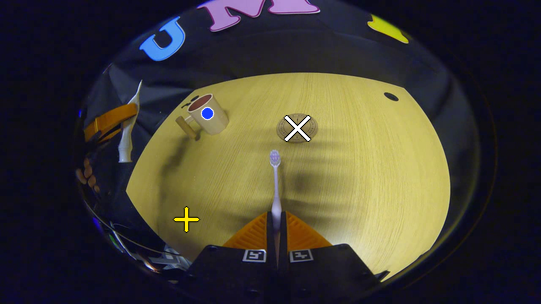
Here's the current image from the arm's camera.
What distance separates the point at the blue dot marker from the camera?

approx. 26.9 cm

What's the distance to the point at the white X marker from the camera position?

approx. 27.2 cm

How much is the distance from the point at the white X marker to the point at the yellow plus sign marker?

approx. 32.5 cm

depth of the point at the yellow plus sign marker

approx. 21.5 cm

